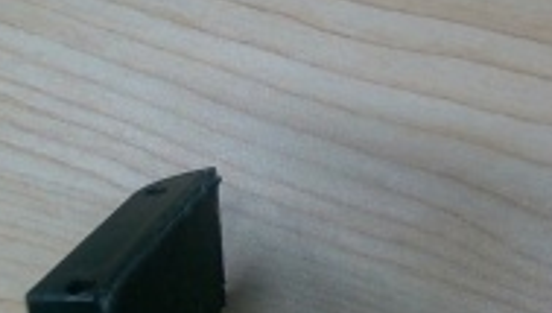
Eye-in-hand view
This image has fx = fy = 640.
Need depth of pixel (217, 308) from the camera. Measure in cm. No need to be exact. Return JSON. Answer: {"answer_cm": 10}
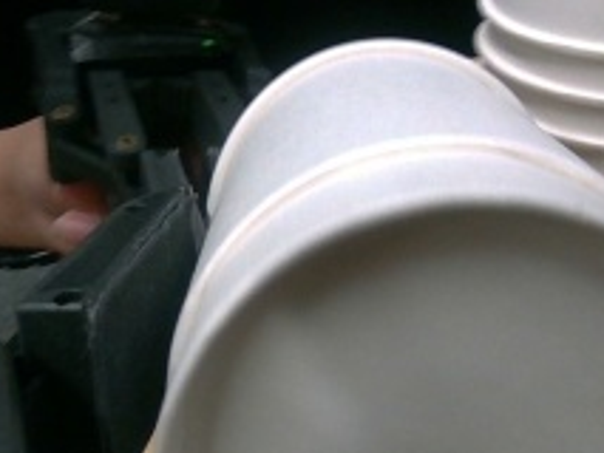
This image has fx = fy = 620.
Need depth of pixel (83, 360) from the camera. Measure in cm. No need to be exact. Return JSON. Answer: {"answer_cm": 7}
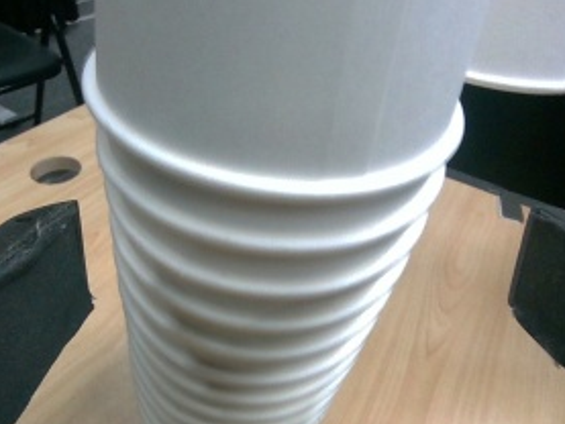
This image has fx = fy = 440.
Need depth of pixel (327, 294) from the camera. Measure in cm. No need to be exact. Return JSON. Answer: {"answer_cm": 10}
